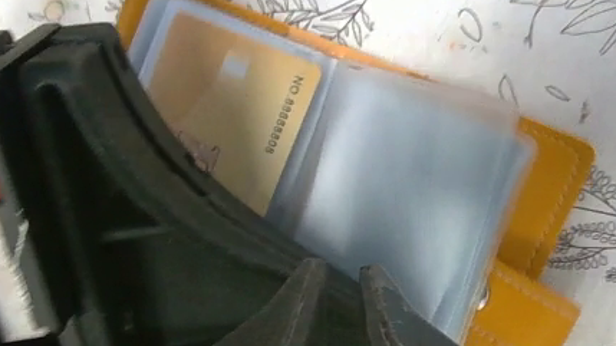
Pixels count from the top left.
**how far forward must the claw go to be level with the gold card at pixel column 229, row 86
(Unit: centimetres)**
6.9

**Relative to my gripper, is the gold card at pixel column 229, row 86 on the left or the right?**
left

